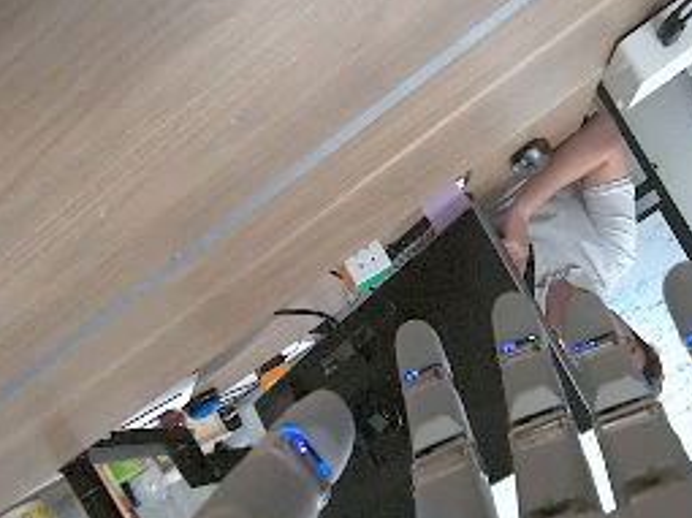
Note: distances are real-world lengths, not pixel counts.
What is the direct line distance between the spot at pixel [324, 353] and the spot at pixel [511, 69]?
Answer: 72.3 centimetres.
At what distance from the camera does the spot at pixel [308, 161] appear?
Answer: 43.1 centimetres.
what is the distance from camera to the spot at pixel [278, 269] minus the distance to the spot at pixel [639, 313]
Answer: -138.4 centimetres.
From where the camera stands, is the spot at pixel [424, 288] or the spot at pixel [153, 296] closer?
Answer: The spot at pixel [153, 296].
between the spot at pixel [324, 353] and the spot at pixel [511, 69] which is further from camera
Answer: The spot at pixel [324, 353].
